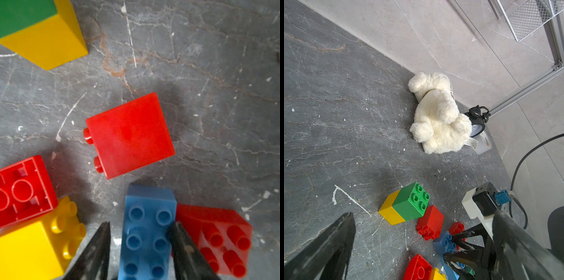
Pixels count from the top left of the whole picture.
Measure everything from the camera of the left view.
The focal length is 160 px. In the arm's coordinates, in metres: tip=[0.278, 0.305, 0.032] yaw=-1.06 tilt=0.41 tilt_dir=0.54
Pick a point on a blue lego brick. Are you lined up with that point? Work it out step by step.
Blue lego brick: pixel (146, 233)
Going straight down, the gripper lands at: (144, 229)
Error right in the image ≈ 0.002 m
Error up in the image ≈ -0.001 m
Image right, in the arm's axes = (cos(yaw), sin(yaw)) = (cos(-1.06), sin(-1.06)) = (0.489, -0.872)
Image up, in the arm's axes = (-sin(yaw), cos(yaw)) = (0.872, 0.489)
Move = error right × image right + error up × image up = 0.002 × (0.489, -0.872) + (-0.001) × (0.872, 0.489) = (0.000, -0.002) m
Target = tip + move = (0.278, 0.305) + (0.000, -0.002) = (0.278, 0.303) m
Length of the move = √(0.000² + (-0.002)²) = 0.002 m
Lined up (within 0.02 m)? 0.002 < 0.02, so yes
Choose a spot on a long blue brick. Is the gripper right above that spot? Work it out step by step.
Long blue brick: pixel (145, 208)
Going straight down, the gripper lands at: (144, 229)
Error right in the image ≈ 0.002 m
Error up in the image ≈ 0.013 m
Image right, in the arm's axes = (cos(yaw), sin(yaw)) = (cos(-1.06), sin(-1.06)) = (0.489, -0.872)
Image up, in the arm's axes = (-sin(yaw), cos(yaw)) = (0.872, 0.489)
Move = error right × image right + error up × image up = 0.002 × (0.489, -0.872) + 0.013 × (0.872, 0.489) = (0.012, 0.005) m
Target = tip + move = (0.278, 0.305) + (0.012, 0.005) = (0.290, 0.310) m
Length of the move = √(0.012² + 0.005²) = 0.013 m
Lined up (within 0.02 m)? 0.013 < 0.02, so yes
